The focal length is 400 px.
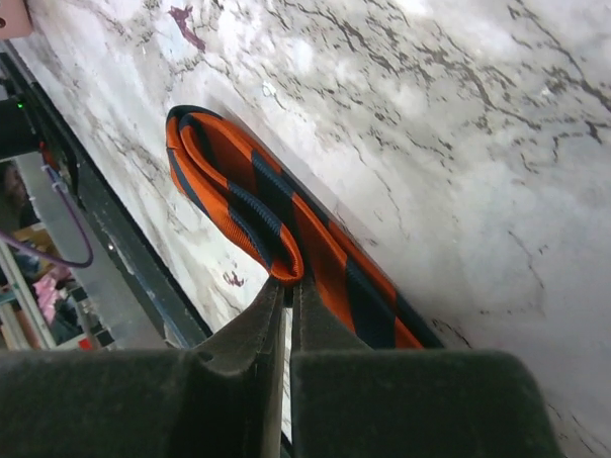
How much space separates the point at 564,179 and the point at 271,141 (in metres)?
0.101

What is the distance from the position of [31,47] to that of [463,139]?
43.8 centimetres

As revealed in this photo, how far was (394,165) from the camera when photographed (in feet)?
0.377

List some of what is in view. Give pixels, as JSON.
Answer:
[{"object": "striped tie", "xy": [248, 191]}]

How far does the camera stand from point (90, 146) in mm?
359

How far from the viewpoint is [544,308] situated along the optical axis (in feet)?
0.320

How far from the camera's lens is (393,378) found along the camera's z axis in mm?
33

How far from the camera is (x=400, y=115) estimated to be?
4.20 inches

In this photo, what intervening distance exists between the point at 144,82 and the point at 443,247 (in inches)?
7.43

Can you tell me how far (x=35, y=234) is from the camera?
2219mm

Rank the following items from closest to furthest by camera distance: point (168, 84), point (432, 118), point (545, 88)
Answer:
point (545, 88) → point (432, 118) → point (168, 84)

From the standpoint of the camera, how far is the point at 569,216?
0.279 ft

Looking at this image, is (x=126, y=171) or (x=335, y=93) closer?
(x=335, y=93)

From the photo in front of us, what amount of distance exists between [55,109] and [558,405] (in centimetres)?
49.7

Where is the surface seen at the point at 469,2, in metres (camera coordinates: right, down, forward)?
(0.035, -0.048, 0.083)

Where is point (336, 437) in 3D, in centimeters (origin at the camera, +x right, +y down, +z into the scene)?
(0.2, 1.6, 3.0)

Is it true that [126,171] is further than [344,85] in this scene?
Yes

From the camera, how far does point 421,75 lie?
0.098m
